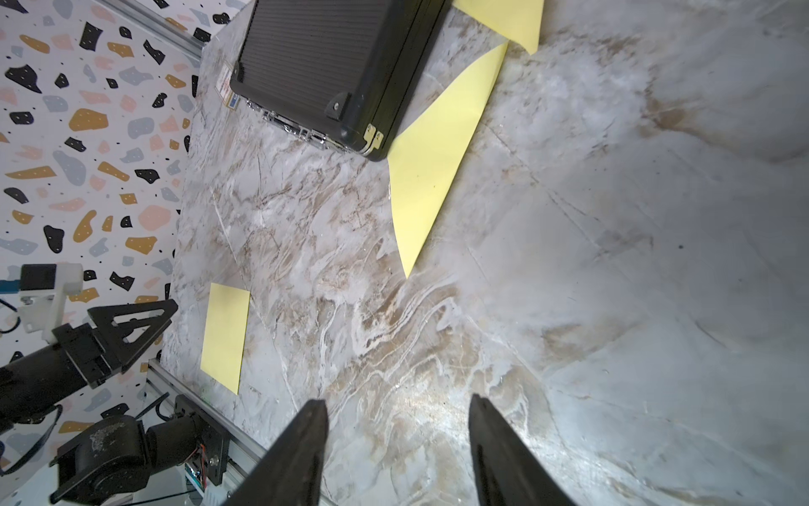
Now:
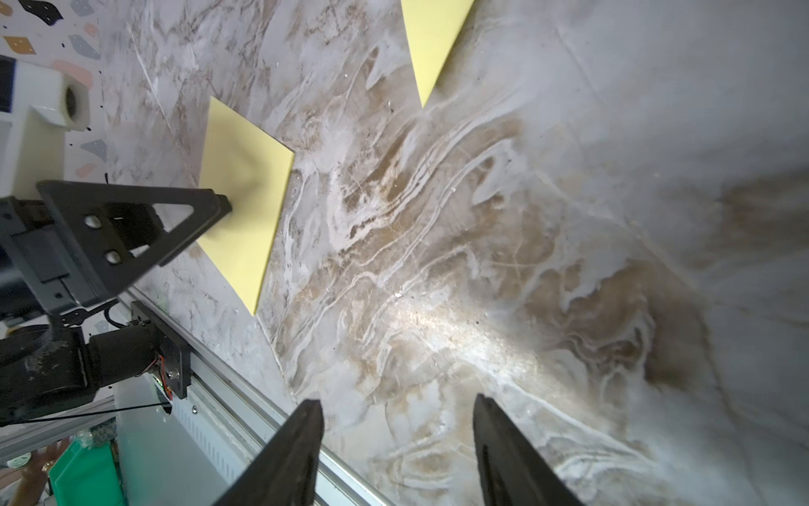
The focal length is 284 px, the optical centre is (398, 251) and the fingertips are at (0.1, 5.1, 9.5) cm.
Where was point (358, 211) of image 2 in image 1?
[372, 330]
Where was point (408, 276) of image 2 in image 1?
[403, 373]
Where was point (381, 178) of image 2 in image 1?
[386, 311]
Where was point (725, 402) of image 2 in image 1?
[562, 443]
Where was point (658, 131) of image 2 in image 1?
[514, 301]
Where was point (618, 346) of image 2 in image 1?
[514, 414]
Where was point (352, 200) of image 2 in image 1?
[367, 323]
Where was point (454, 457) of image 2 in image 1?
[437, 503]
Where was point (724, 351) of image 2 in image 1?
[557, 414]
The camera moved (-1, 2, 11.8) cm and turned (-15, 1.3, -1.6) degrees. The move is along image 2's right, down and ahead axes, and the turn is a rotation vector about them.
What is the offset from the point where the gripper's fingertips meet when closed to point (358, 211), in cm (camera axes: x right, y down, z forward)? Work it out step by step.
Match in image 1: (372, 330)
Lens distortion: small, but non-square pixels can throw off triangulation
Depth by eye ≈ 18.1 cm
Right of the camera ≈ -2.6 cm
Down from the camera ≈ -2.4 cm
Offset = (right, down, depth) - fingertips = (-2.6, -2.4, 18.1) - (0.1, 5.1, 9.5) = (-2.7, -7.5, 8.6) cm
Between the fingers? no
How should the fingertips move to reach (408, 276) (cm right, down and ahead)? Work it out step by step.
Match in image 1: (403, 373)
Lens distortion: small, but non-square pixels can throw off triangulation
Depth by eye ≈ 16.4 cm
Right of the camera = (x - centre x) * depth / focal length = (408 - 398) * 16.4 / 284 = 0.6 cm
Down from the camera = (y - centre y) * depth / focal length = (276 - 251) * 16.4 / 284 = 1.4 cm
Offset = (right, down, depth) - fingertips = (0.6, 1.4, 16.4) - (0.1, 5.1, 9.5) = (0.5, -3.7, 6.9) cm
Between the fingers? no
